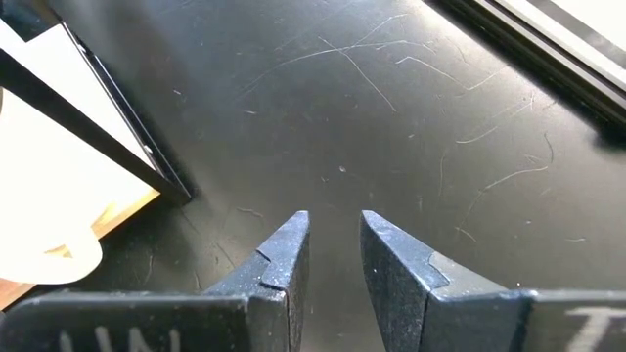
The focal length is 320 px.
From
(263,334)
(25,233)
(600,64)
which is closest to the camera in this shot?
(263,334)

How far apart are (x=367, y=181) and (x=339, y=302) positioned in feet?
0.32

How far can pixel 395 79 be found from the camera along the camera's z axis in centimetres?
29.4

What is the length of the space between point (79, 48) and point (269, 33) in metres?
0.17

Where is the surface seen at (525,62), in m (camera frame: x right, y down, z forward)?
(0.194, -0.104, 0.285)

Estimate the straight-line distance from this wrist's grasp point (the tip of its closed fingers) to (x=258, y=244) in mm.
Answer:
160

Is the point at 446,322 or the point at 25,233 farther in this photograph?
the point at 25,233

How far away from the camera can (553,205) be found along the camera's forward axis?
9.60 inches

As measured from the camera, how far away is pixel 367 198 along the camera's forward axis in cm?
26.0

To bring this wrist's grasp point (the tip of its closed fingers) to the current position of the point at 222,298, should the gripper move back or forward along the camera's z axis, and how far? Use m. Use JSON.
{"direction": "back", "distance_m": 0.074}

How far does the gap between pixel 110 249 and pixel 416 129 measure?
28.1cm

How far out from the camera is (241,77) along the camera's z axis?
312 mm

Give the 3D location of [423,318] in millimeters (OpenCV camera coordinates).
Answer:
(23, 29, 64)

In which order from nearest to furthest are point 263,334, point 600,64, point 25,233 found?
point 263,334 < point 25,233 < point 600,64

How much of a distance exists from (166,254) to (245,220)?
2.78 inches

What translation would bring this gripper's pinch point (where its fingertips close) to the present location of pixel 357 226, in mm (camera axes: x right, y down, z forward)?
(27, 21, 144)

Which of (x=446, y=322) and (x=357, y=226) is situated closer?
(x=446, y=322)

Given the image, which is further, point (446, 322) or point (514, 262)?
point (514, 262)

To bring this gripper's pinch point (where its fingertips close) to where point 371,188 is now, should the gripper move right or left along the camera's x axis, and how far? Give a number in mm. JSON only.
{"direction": "right", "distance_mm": 39}

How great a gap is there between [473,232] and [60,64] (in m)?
0.37

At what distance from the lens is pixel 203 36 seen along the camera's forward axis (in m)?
0.34

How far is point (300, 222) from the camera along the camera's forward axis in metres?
0.10

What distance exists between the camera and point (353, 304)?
0.23 meters

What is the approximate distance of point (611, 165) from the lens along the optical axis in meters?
0.25

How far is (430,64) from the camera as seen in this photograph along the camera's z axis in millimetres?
296

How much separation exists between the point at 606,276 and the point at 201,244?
30.3 cm

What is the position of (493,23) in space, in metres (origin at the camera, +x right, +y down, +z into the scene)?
(0.168, -0.140, 0.289)
